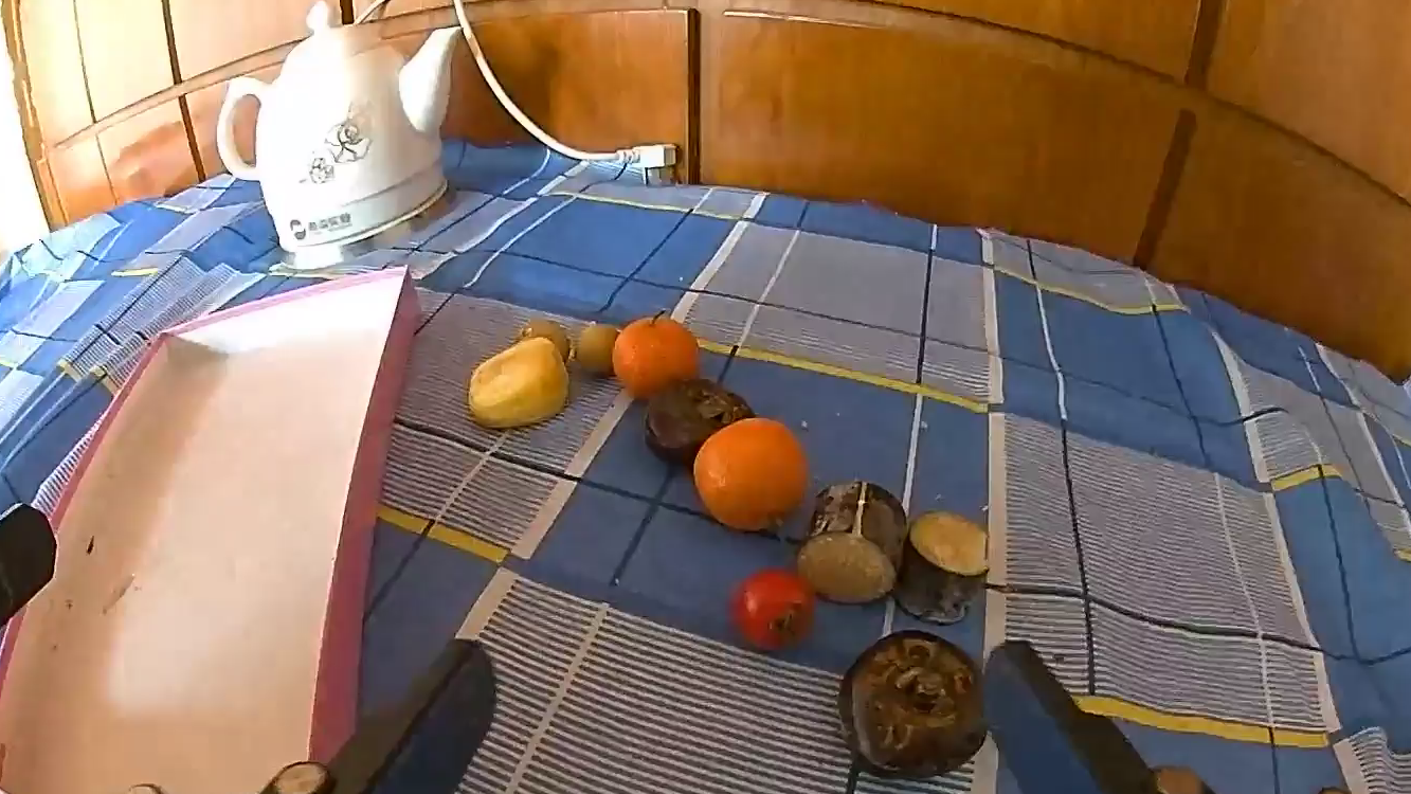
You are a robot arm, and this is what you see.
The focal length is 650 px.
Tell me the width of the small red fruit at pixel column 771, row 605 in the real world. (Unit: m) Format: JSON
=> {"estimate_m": 0.026}
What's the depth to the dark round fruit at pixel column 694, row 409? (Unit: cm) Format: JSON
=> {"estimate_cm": 26.1}
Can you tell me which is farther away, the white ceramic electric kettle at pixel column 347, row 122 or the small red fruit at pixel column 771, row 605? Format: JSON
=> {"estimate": "white ceramic electric kettle"}
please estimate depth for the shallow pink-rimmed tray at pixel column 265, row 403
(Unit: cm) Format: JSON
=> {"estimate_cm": 27.6}
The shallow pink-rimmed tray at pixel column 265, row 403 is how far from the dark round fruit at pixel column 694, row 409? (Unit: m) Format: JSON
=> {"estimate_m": 0.232}
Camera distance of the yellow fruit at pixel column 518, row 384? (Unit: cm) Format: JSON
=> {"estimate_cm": 26.6}
